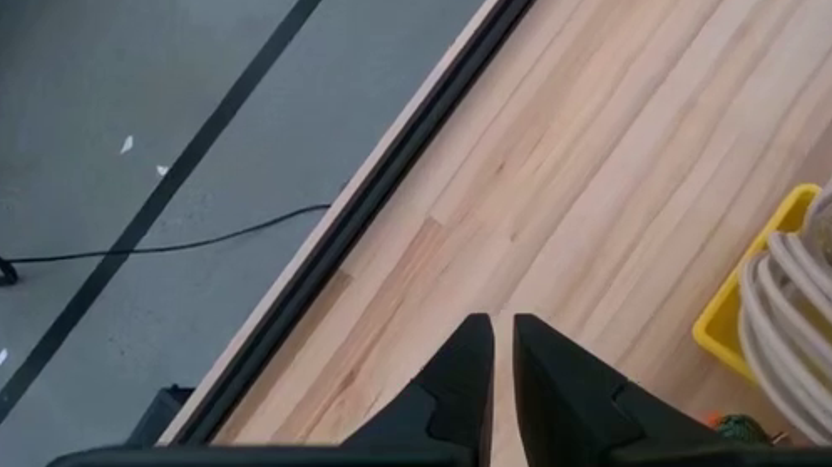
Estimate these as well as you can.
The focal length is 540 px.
### Checking alignment with the yellow basket located at (715, 337): does the arm go left or right?
right

### Along the direction of approach, how far does the yellow basket located at (715, 337) lie ahead of the tips? Measure in inches.
approximately 8.0 in

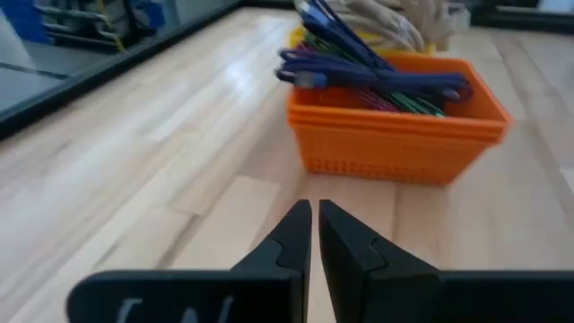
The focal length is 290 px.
### Checking alignment with the orange basket located at (404, 147): does the arm go left or right?
right

### Along the direction of approach, how far does the orange basket located at (404, 147) lie ahead of the tips? Measure in inches.
approximately 4.4 in

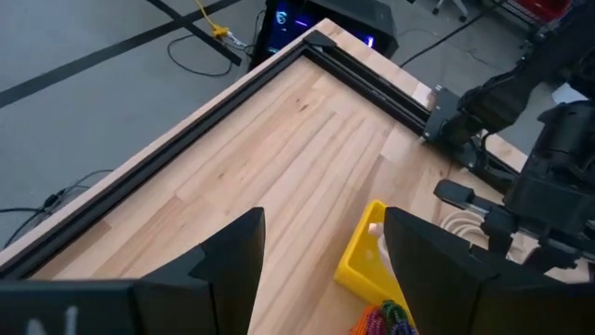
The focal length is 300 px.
### Checking alignment with the yellow basket located at (364, 264): does the arm go left or right?
right

### Along the direction of approach, how far does the yellow basket located at (364, 264) lie ahead of the tips? Measure in inches.
approximately 10.1 in

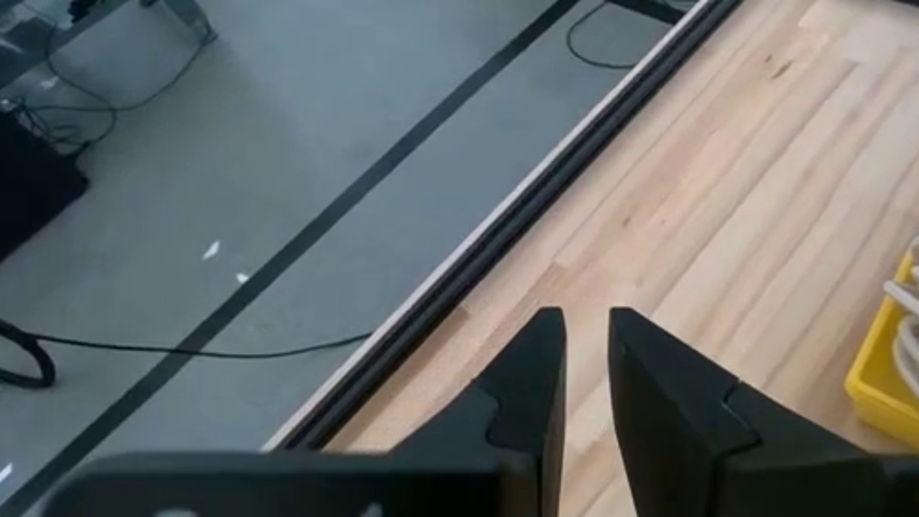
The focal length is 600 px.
### Checking alignment with the yellow basket located at (892, 410): does the arm go left or right?
right

### Along the direction of approach, how far does the yellow basket located at (892, 410) lie ahead of the tips? Measure in inches.
approximately 6.9 in

